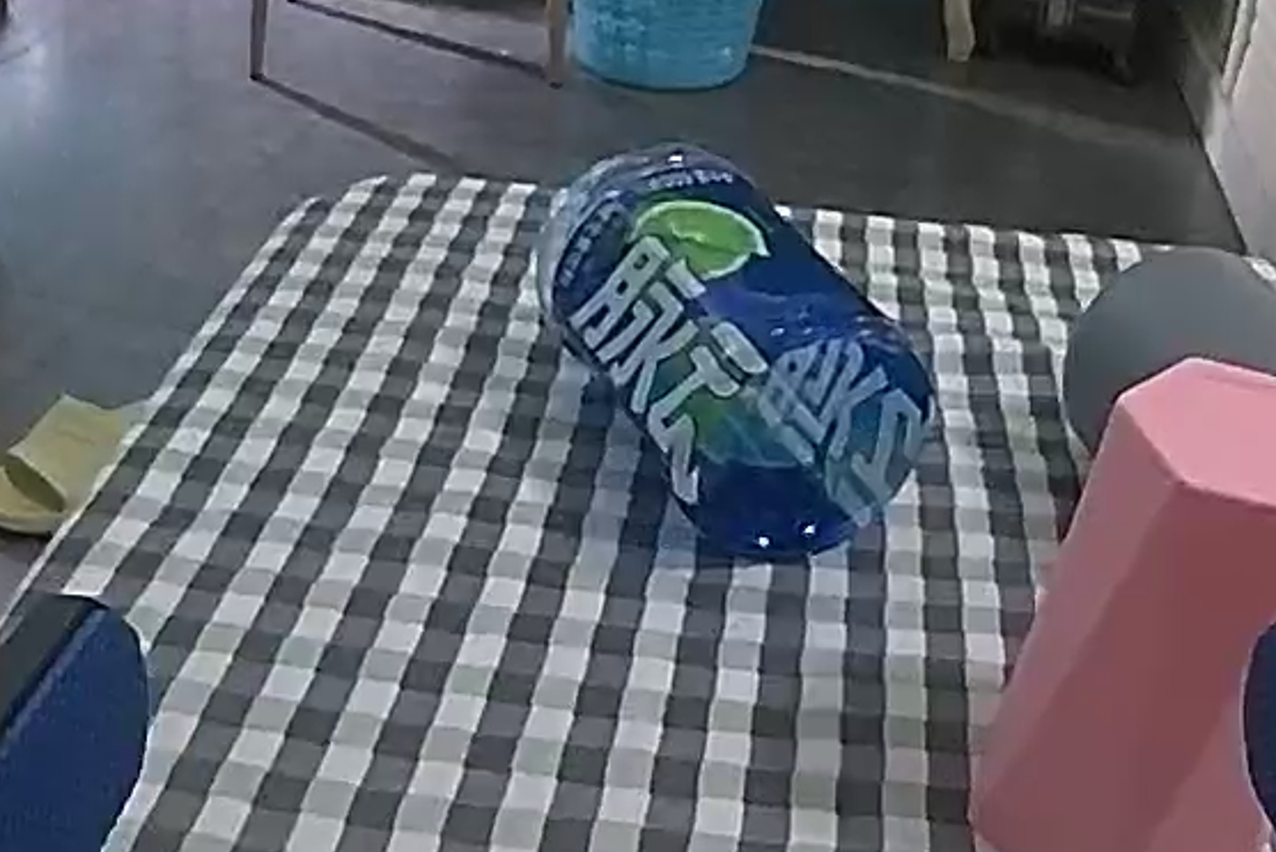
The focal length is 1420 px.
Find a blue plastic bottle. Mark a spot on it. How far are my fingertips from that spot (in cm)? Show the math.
Where the fingertips would meet: pixel (692, 591), depth ≈ 13.1 cm
Blue plastic bottle: pixel (735, 361), depth ≈ 31.7 cm
Forward = object depth - fingertip depth = 31.7 - 13.1 = 18.6 cm
Right of the fingertips ≈ 0.9 cm
Down from the fingertips ≈ -0.4 cm
Distance = sqrt(forward^2 + right^2 + down^2) = sqrt(18.6^2 + 0.9^2 + (-0.4)^2) = 18.6 cm
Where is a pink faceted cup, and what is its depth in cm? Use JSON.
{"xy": [1171, 648], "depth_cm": 22.9}
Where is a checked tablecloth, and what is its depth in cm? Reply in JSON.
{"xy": [517, 717], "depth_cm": 28.6}
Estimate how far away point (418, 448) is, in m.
0.371
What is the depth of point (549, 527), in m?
0.348
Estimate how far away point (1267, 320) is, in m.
0.341
